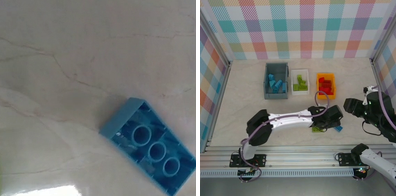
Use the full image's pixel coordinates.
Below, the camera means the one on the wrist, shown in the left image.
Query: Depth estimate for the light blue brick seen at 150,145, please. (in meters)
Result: 0.166 m
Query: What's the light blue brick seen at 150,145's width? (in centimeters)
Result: 3.0 cm
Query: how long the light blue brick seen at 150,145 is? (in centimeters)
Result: 6.5 cm
